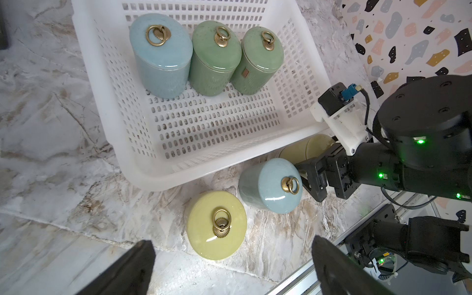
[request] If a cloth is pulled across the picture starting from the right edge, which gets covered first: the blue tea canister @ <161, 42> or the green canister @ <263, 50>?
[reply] the green canister
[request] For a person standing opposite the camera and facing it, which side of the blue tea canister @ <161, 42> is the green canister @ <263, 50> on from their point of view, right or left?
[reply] left
